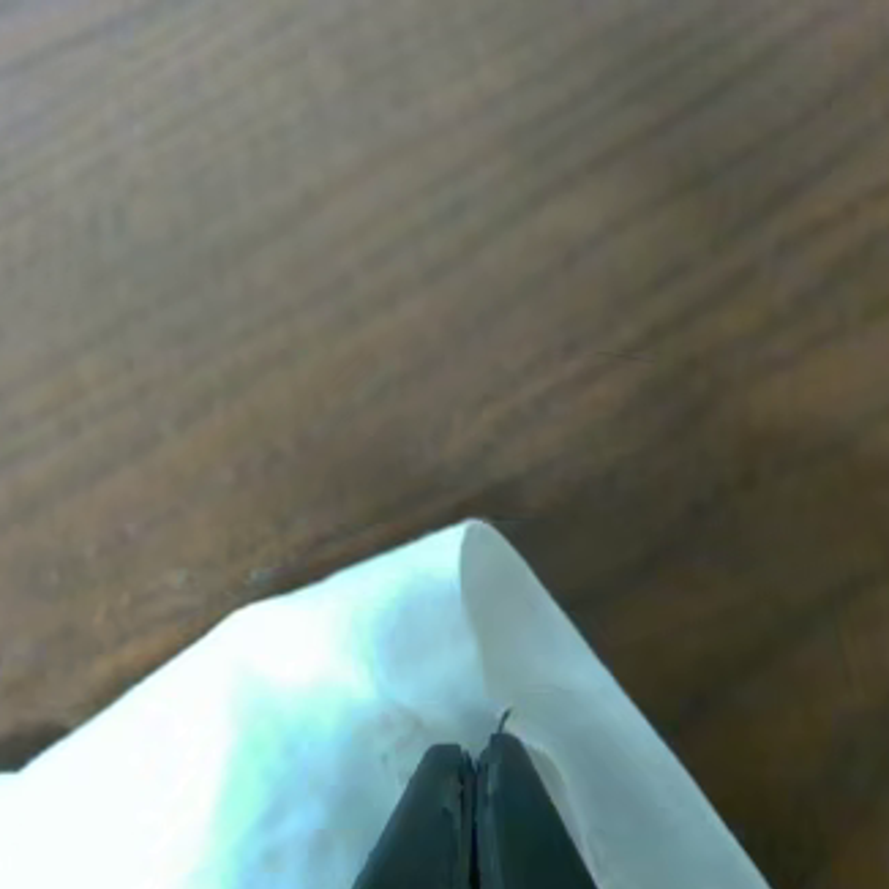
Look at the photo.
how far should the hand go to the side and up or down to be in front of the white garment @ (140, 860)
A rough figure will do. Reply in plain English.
Just 4 centimeters left and 1 centimeter down.
